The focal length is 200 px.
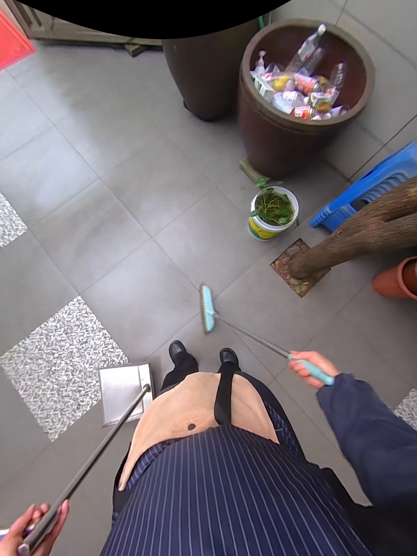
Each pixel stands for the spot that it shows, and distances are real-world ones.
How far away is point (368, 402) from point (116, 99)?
220.6cm

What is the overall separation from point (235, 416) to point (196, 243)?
107.7 cm

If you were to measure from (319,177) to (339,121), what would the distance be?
461 millimetres

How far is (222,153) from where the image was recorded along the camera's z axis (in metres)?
1.431

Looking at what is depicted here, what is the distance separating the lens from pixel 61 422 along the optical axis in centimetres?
111.8

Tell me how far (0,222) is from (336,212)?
2.152 meters

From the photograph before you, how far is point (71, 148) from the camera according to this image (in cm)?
145.3

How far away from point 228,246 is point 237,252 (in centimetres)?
6.8

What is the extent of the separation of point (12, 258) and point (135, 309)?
86.7 centimetres

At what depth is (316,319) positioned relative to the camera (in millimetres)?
1272

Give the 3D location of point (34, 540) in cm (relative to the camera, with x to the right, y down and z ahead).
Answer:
(-29.5, 44.5, 34.0)

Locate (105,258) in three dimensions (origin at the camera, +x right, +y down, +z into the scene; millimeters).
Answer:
(-680, -127, 1319)

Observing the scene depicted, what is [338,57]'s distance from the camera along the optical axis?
1.014m

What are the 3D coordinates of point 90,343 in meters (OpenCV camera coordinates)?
(-0.712, 0.396, 1.212)

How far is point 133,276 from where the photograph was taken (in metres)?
1.324

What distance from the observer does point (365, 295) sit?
50.93 inches

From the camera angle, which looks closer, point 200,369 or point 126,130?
point 200,369

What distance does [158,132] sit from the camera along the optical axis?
149.6 cm

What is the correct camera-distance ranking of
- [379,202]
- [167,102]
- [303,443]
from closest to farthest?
1. [379,202]
2. [303,443]
3. [167,102]

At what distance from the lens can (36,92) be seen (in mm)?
1541

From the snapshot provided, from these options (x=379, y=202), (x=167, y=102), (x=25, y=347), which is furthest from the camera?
(x=167, y=102)

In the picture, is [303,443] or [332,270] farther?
[332,270]

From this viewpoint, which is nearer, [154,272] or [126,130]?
[154,272]
